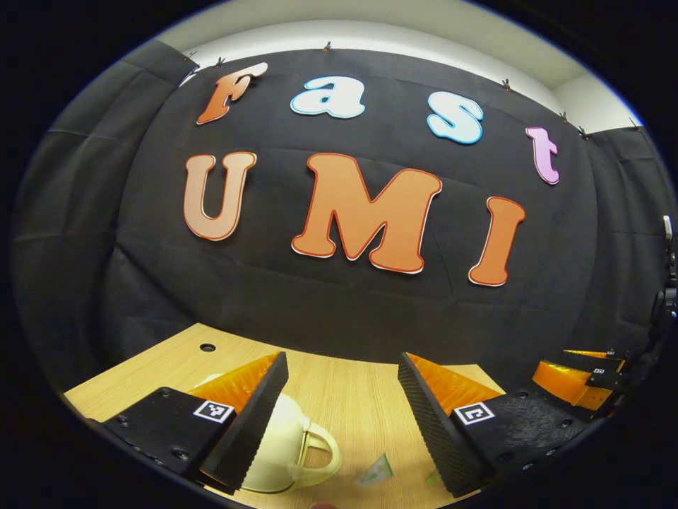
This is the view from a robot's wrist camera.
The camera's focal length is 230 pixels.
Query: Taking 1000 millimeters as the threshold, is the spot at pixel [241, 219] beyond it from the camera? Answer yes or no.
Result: no
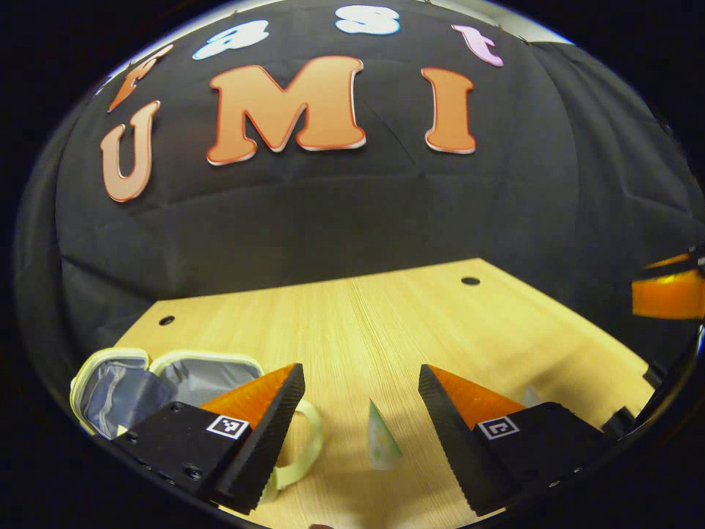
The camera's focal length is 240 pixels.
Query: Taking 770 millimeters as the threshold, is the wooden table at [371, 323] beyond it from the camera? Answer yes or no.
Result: no
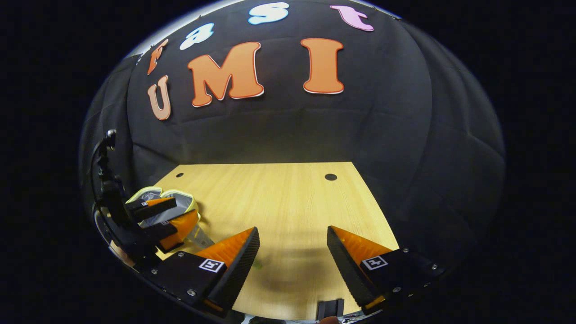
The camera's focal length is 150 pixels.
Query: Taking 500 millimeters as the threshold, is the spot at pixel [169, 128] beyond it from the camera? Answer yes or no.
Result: yes
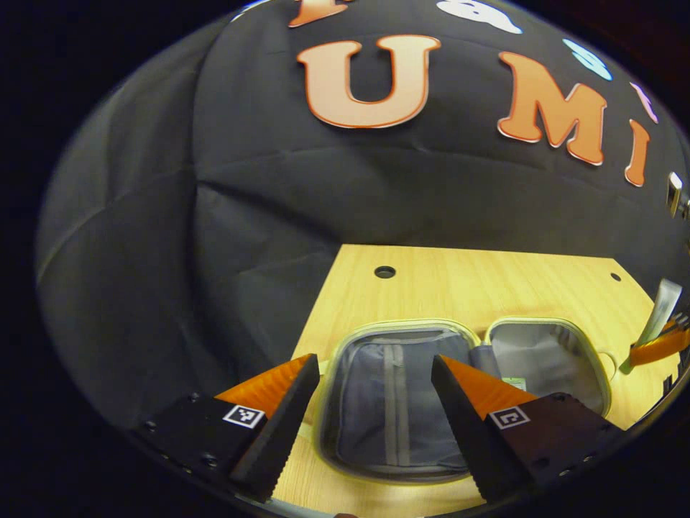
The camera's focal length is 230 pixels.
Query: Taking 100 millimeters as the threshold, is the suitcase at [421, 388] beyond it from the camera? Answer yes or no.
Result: yes
